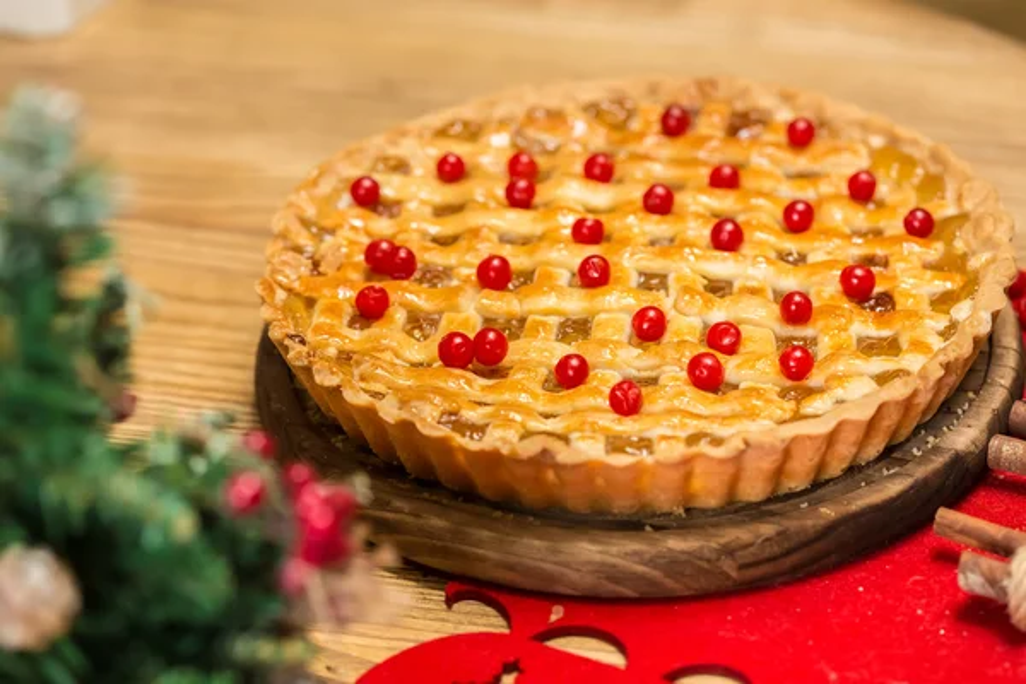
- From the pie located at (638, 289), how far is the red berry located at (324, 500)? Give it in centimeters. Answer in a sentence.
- A straight line from the pie located at (638, 289) to the red berry located at (324, 500) would be 26.5 centimeters long.
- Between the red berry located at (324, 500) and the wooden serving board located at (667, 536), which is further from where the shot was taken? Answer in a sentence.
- As for the wooden serving board located at (667, 536) and the red berry located at (324, 500), the farther away is the wooden serving board.
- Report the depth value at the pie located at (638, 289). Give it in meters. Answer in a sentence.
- The pie located at (638, 289) has a depth from the camera of 0.791 meters.
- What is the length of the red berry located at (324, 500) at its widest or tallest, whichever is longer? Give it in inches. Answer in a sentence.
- The real-world length of the red berry located at (324, 500) comes to approximately 0.6 inches.
